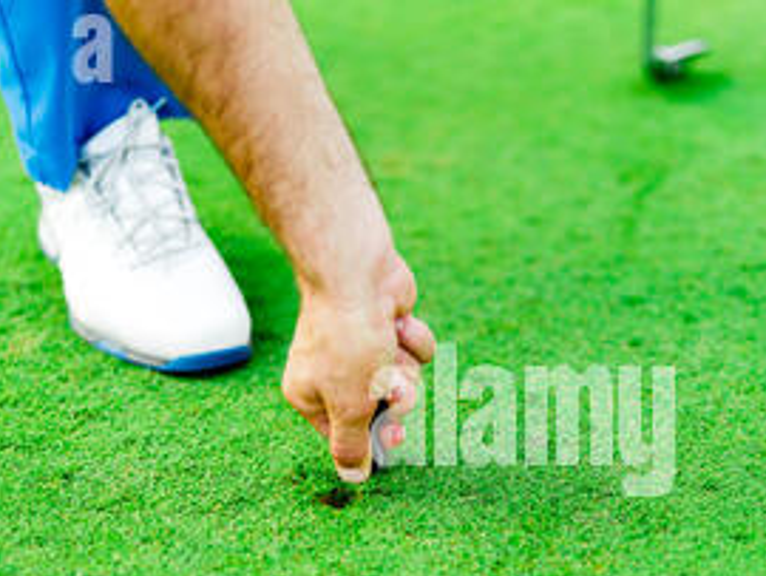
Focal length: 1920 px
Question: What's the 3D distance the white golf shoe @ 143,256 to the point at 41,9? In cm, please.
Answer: The distance separating the white golf shoe @ 143,256 and the point at 41,9 is roughly 15.8 cm.

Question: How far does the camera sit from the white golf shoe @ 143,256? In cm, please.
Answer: The white golf shoe @ 143,256 is at a depth of 118.6 cm.

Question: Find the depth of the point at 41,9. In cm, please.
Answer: Relative to the camera, the point at 41,9 sits at a depth of 113.9 cm.

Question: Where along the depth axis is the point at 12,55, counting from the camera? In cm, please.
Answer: The camera is separated from the point at 12,55 by 115.3 cm.

